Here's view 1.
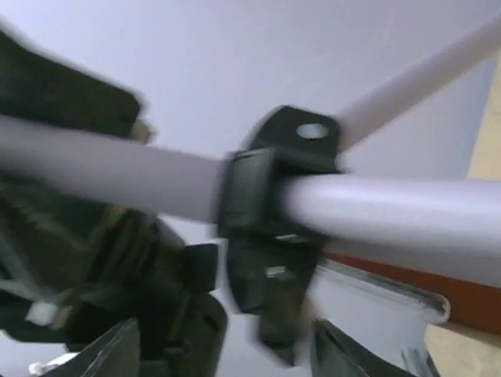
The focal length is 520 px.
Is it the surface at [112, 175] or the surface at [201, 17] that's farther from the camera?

The surface at [201, 17] lies farther out.

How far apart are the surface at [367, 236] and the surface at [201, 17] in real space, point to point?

roughly 56.4 centimeters

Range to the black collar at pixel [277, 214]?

It's 12.3 centimeters away.

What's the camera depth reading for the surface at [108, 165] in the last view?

14.1 centimeters from the camera.

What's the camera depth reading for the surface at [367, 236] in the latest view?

It's roughly 11.3 centimeters from the lens.

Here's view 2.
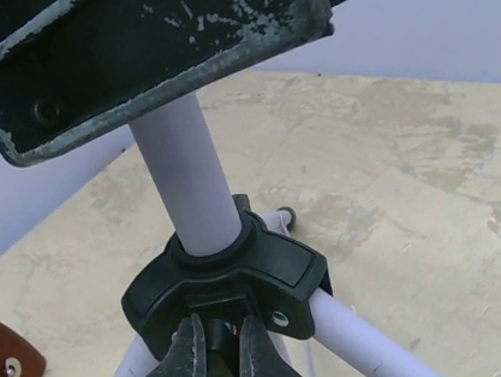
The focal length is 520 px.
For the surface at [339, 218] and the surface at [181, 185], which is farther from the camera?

My answer is the surface at [339, 218].

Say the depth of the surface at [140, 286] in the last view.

The camera is 16.0 centimeters from the surface at [140, 286] in the last view.

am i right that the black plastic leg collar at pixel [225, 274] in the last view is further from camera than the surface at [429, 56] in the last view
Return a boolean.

False

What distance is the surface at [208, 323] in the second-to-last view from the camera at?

Its depth is about 30.4 centimeters.

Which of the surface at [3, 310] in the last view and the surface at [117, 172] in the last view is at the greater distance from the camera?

The farther one is the surface at [117, 172] in the last view.

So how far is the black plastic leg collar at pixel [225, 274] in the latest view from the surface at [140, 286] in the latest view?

The distance is about 2.9 centimeters.

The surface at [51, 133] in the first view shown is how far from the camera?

Maybe 14.4 centimeters.

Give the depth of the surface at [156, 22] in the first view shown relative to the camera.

Roughly 63.4 centimeters.

